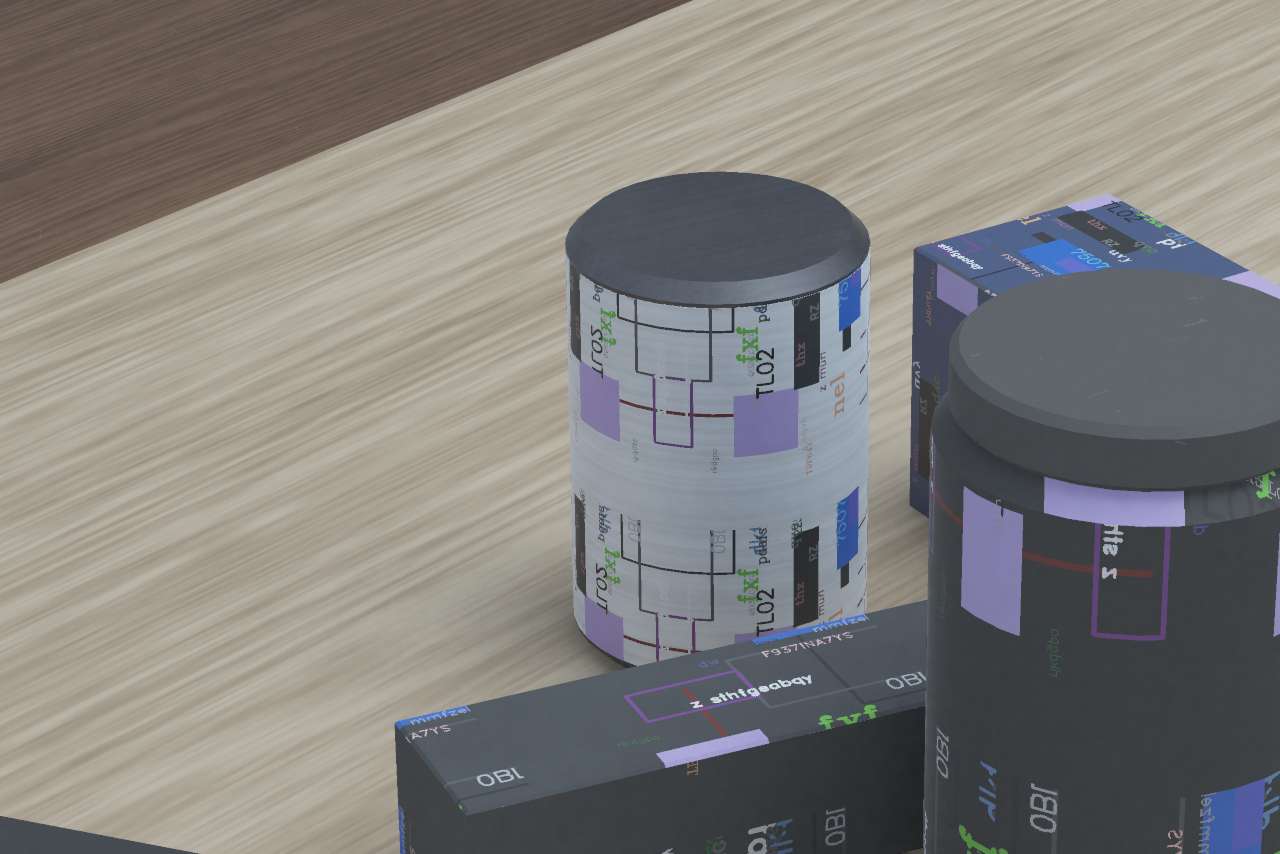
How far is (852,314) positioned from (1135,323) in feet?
0.437

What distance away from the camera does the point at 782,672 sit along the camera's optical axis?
99.7 cm

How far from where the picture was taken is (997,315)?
0.923m

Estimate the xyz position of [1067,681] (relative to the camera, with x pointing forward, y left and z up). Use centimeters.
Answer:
(89.9, -8.9, -5.3)

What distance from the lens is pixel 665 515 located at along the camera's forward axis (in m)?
1.046

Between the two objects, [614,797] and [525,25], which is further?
[525,25]

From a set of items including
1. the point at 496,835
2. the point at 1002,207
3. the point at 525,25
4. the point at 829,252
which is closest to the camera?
the point at 496,835

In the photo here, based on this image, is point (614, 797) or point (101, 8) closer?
point (614, 797)

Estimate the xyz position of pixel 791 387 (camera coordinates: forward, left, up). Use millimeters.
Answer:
(1032, -36, 9)

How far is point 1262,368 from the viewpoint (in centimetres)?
89.8

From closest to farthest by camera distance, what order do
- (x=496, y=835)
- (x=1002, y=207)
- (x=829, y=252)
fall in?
(x=496, y=835), (x=829, y=252), (x=1002, y=207)

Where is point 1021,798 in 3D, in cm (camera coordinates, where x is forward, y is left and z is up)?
(91.7, -8.1, -7.9)

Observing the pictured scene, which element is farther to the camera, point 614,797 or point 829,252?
point 829,252

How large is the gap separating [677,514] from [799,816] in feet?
0.315

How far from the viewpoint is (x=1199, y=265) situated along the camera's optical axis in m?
1.106

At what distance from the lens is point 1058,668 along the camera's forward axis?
2.948 feet

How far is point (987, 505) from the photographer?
0.895 m

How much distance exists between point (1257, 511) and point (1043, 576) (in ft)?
0.150

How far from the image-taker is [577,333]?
3.435 ft

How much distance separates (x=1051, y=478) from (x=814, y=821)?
0.133 metres

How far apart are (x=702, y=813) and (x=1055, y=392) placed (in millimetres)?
143

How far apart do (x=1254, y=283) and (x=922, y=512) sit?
0.370 ft

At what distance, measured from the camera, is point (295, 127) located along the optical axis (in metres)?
2.965
